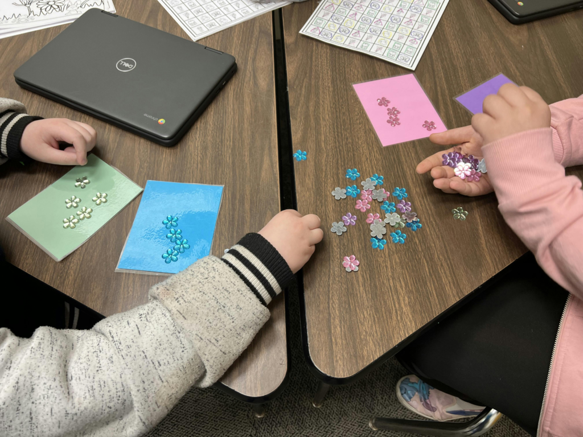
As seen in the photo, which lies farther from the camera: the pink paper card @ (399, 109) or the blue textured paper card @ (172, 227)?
pink paper card
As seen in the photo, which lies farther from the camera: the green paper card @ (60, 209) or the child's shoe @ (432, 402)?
child's shoe
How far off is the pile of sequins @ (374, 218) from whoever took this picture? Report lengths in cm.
58.1
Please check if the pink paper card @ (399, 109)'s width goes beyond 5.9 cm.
yes
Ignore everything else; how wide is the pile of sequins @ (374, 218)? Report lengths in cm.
12.4
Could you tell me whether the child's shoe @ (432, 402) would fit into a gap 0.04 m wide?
no
